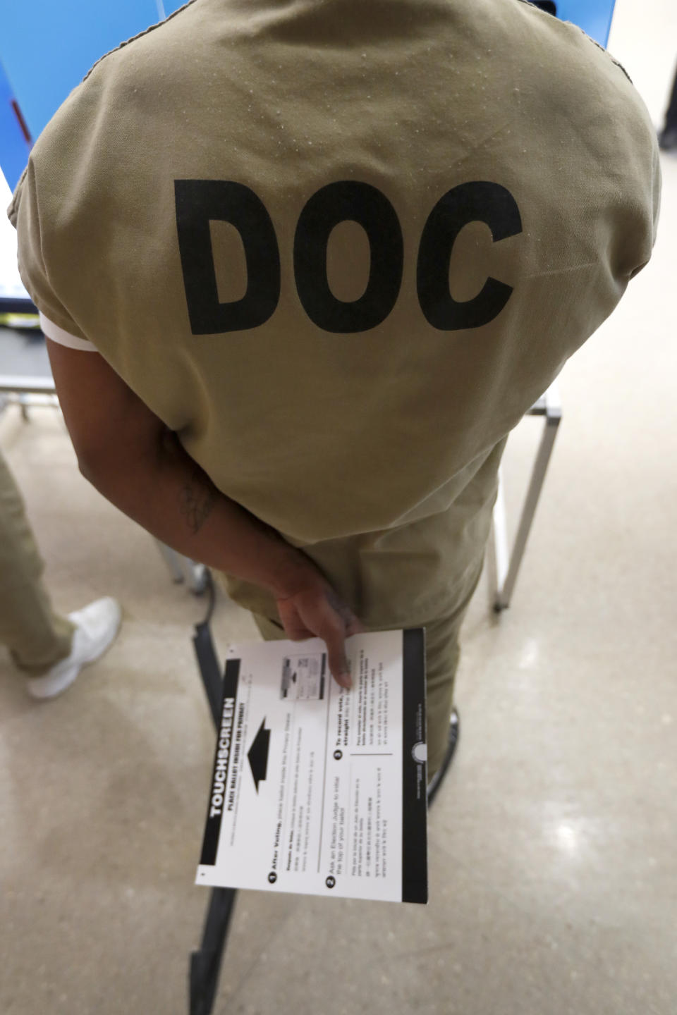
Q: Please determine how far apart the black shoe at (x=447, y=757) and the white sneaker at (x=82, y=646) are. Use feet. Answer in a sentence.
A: They're about 2.6 feet apart.
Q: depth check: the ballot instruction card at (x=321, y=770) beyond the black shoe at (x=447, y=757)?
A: no
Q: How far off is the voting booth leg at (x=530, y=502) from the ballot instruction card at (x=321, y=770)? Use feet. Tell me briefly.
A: 2.5 feet
